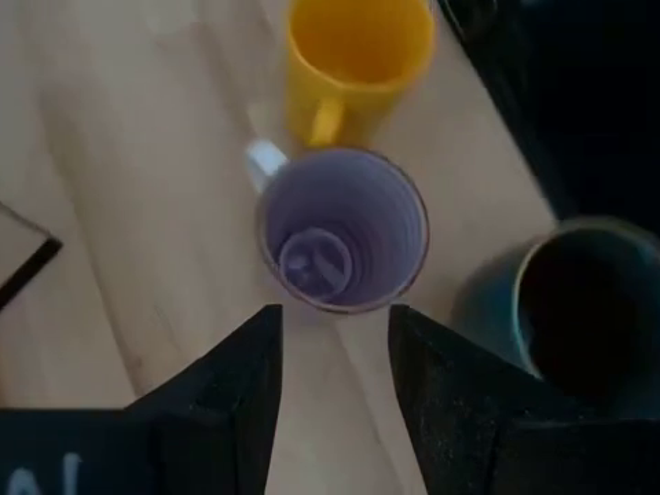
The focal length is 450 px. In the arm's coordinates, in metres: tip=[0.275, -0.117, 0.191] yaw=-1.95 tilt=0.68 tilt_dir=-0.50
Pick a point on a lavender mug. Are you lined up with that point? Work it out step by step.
Lavender mug: pixel (341, 206)
Spot straight below the gripper: (292, 374)
Error right in the picture ≈ 0.025 m
Error up in the picture ≈ 0.094 m
Picture right, in the arm's axes = (cos(yaw), sin(yaw)) = (cos(-1.95), sin(-1.95)) = (-0.370, -0.929)
Picture up, in the arm's axes = (-sin(yaw), cos(yaw)) = (0.929, -0.370)
Move = error right × picture right + error up × picture up = 0.025 × (-0.370, -0.929) + 0.094 × (0.929, -0.370) = (0.078, -0.058) m
Target = tip + move = (0.275, -0.117) + (0.078, -0.058) = (0.353, -0.175) m
Distance to move = √(0.078² + (-0.058)²) = 0.097 m
Lined up (within 0.02 m)? 0.097 ≥ 0.02, so no
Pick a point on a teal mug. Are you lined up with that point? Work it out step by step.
Teal mug: pixel (576, 307)
Spot straight below the gripper: (292, 374)
Error right in the picture ≈ 0.182 m
Error up in the picture ≈ 0.040 m
Picture right, in the arm's axes = (cos(yaw), sin(yaw)) = (cos(-1.95), sin(-1.95)) = (-0.370, -0.929)
Picture up, in the arm's axes = (-sin(yaw), cos(yaw)) = (0.929, -0.370)
Move = error right × picture right + error up × picture up = 0.182 × (-0.370, -0.929) + 0.040 × (0.929, -0.370) = (-0.030, -0.184) m
Target = tip + move = (0.275, -0.117) + (-0.030, -0.184) = (0.245, -0.301) m
Distance to move = √((-0.030)² + (-0.184)²) = 0.186 m
Lined up (within 0.02 m)? 0.186 ≥ 0.02, so no
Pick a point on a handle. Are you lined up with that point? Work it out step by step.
Handle: pixel (329, 114)
Spot straight below the gripper: (292, 374)
Error right in the picture ≈ 0.014 m
Error up in the picture ≈ 0.137 m
Picture right, in the arm's axes = (cos(yaw), sin(yaw)) = (cos(-1.95), sin(-1.95)) = (-0.370, -0.929)
Picture up, in the arm's axes = (-sin(yaw), cos(yaw)) = (0.929, -0.370)
Move = error right × picture right + error up × picture up = 0.014 × (-0.370, -0.929) + 0.137 × (0.929, -0.370) = (0.122, -0.064) m
Target = tip + move = (0.275, -0.117) + (0.122, -0.064) = (0.397, -0.181) m
Distance to move = √(0.122² + (-0.064)²) = 0.138 m
Lined up (within 0.02 m)? 0.138 ≥ 0.02, so no
